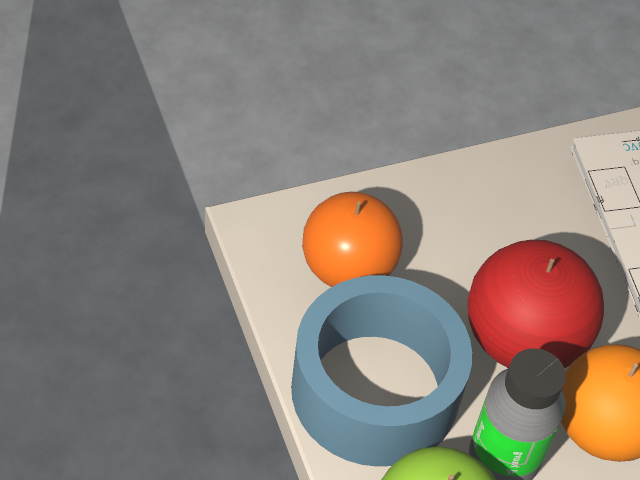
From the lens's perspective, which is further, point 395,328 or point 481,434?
point 395,328

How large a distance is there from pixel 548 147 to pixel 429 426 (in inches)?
10.40

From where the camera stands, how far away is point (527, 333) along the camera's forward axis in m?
0.77

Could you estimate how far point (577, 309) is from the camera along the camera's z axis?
0.77m

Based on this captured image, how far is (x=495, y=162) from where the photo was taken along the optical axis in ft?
3.03

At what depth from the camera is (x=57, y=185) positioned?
1.89 metres

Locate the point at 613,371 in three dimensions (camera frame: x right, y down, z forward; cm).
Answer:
(16.4, 7.3, 75.7)

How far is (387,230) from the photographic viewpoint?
0.82 meters

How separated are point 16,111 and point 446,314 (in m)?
1.30

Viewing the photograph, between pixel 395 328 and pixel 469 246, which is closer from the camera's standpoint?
pixel 395 328

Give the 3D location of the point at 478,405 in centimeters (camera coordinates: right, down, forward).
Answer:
(9.4, 9.9, 80.8)

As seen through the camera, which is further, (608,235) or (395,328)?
(608,235)

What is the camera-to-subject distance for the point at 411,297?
2.600ft

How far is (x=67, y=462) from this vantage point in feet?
5.38

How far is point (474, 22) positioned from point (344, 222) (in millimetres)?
1395

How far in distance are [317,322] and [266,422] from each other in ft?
3.07

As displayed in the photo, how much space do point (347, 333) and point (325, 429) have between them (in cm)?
7.5

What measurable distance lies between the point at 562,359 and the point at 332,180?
208 mm

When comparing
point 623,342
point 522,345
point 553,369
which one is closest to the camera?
point 553,369

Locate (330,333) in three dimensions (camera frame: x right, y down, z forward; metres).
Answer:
(0.006, 0.055, 0.804)

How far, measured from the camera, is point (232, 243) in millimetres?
865

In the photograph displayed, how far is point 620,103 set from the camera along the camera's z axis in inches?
81.29

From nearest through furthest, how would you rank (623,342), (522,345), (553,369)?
(553,369), (522,345), (623,342)
